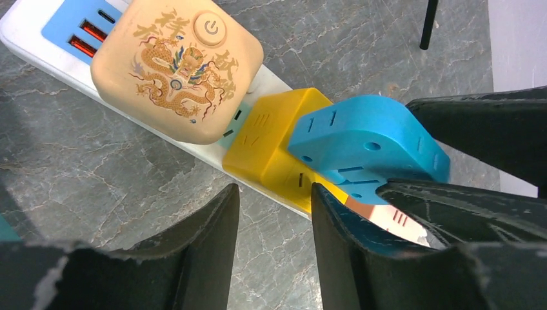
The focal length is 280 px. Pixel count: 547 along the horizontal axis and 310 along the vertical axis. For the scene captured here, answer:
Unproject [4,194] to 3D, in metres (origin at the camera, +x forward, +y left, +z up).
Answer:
(0.153, 0.151, -0.021)

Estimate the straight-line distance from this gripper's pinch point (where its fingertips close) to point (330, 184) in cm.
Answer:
3.2

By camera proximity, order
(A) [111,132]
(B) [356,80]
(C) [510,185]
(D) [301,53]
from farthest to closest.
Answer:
(C) [510,185]
(B) [356,80]
(D) [301,53]
(A) [111,132]

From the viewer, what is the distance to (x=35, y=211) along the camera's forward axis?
16.0cm

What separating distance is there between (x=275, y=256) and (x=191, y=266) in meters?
0.197

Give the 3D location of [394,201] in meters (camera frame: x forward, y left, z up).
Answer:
(0.111, -0.046, -0.018)

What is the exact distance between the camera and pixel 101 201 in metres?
0.177

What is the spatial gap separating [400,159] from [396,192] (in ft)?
0.040

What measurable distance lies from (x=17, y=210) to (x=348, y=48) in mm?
285

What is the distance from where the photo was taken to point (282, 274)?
25.4 centimetres

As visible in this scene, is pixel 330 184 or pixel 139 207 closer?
pixel 330 184

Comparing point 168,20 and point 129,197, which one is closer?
point 168,20

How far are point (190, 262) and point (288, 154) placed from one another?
0.286 ft

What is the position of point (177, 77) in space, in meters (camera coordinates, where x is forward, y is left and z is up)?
(0.111, 0.040, 0.031)

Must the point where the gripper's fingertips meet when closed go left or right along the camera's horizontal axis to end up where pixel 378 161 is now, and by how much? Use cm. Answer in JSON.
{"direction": "right", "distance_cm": 4.2}

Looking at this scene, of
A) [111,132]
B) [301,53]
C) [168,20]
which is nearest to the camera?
[168,20]

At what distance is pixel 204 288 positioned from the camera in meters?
0.075

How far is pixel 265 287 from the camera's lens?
24.5 centimetres

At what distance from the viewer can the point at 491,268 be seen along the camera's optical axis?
1.27 inches

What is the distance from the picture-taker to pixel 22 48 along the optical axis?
0.423 ft

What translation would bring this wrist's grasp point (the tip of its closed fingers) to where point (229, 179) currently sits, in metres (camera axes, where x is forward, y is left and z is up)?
(0.072, 0.037, 0.000)

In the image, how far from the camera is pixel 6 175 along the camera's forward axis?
15.3 cm

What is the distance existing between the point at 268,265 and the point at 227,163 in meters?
0.118

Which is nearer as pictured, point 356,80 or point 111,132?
point 111,132

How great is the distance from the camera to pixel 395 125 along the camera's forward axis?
0.098 metres

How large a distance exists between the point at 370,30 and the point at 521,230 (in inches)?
10.24

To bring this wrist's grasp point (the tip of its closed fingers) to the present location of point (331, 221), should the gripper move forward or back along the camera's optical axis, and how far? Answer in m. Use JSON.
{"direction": "back", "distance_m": 0.055}
